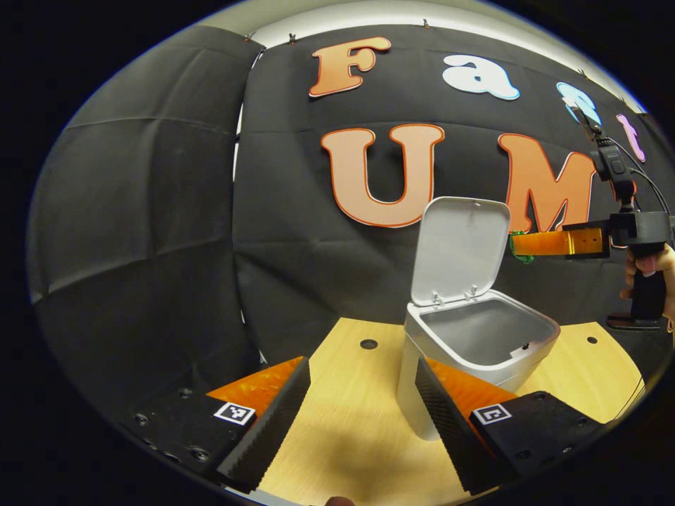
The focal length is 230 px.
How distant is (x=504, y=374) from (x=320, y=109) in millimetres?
848

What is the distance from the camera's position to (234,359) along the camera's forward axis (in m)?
0.751

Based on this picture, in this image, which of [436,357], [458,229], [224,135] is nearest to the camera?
[436,357]

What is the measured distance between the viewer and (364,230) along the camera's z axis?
679 mm

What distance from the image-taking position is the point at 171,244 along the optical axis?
0.508 m

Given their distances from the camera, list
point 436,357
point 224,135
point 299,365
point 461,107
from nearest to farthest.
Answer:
point 299,365 → point 436,357 → point 461,107 → point 224,135

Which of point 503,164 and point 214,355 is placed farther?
point 214,355

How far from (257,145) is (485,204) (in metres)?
0.667

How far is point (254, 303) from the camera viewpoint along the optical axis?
81.9 centimetres

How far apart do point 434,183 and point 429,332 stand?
1.434 feet

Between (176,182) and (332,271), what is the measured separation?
0.594 metres

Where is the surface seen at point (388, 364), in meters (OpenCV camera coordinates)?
(0.153, 0.397, 0.616)

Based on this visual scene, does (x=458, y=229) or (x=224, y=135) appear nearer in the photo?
(x=458, y=229)

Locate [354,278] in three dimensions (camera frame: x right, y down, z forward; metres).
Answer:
(0.055, 0.099, 0.762)

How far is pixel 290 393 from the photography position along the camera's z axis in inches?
3.91

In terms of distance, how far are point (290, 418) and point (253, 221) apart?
0.692 meters

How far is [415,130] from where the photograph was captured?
48.9 centimetres

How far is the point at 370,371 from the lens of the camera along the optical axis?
592 mm

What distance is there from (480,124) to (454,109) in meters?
0.087

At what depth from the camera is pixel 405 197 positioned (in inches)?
22.72

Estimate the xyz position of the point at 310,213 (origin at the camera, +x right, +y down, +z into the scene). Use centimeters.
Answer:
(-8.6, -13.8, 69.1)

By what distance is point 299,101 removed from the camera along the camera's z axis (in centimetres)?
58.7
